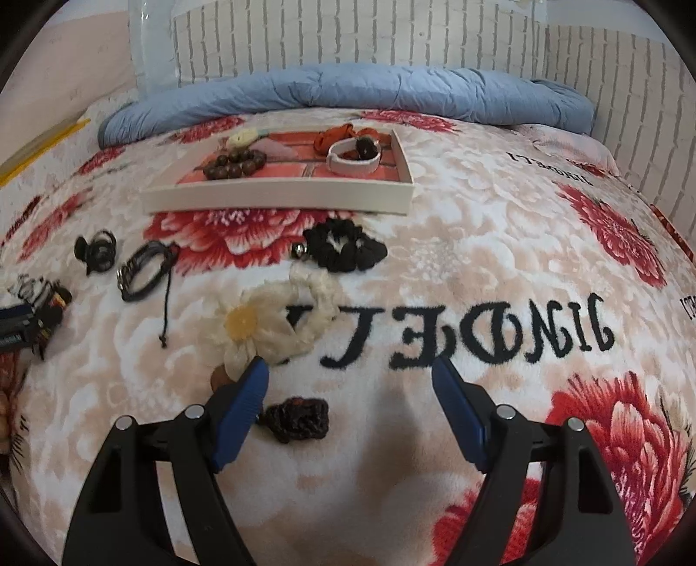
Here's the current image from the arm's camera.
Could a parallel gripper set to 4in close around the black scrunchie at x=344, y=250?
Yes.
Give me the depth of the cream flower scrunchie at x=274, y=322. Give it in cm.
About 13.6cm.
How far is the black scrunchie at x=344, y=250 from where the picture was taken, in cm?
About 19.4cm.
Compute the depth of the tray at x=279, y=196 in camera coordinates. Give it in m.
About 0.253m.
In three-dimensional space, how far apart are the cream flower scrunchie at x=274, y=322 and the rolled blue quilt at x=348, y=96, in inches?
About 30.9in.
